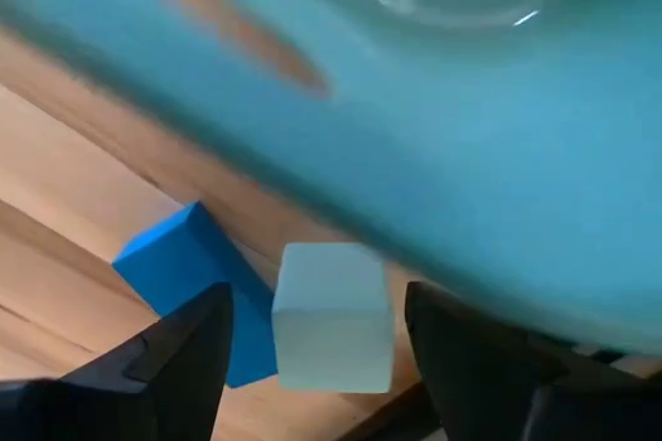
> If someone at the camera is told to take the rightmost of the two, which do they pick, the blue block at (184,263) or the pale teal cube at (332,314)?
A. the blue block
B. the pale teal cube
B
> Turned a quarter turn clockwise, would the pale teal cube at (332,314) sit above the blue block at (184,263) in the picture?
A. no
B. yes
A
